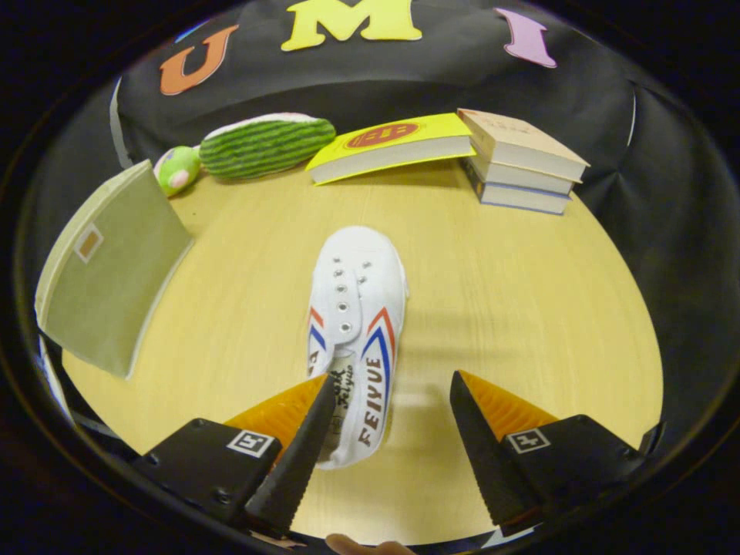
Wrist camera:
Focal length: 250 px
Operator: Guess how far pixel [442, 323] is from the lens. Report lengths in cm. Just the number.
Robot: 22.3
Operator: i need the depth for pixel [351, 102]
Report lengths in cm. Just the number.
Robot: 48.2
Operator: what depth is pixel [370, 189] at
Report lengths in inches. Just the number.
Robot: 14.8
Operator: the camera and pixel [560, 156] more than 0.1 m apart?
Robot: Yep
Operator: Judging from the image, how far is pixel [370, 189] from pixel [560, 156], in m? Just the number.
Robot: 0.309
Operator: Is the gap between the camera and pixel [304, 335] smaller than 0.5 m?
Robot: Yep
